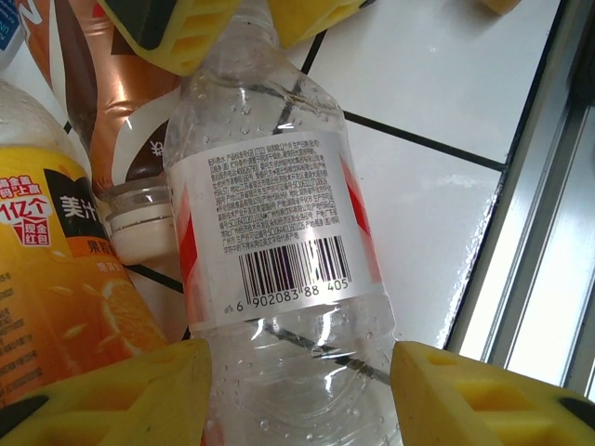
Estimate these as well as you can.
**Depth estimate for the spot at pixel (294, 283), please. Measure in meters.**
0.094

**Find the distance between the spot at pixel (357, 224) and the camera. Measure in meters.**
0.102

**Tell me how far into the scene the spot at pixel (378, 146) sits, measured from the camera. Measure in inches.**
6.4

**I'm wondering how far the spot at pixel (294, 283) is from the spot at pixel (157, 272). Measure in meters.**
0.091

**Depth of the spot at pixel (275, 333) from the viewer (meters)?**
0.094

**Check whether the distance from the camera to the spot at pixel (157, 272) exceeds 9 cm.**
yes

